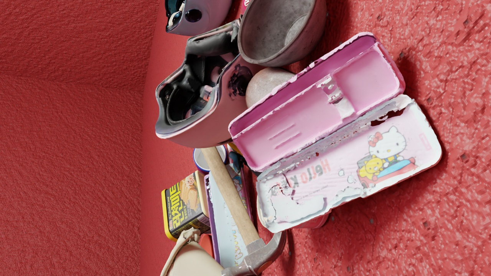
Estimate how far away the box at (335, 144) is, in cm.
38.1
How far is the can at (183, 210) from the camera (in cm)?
77.3
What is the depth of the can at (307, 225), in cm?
46.1
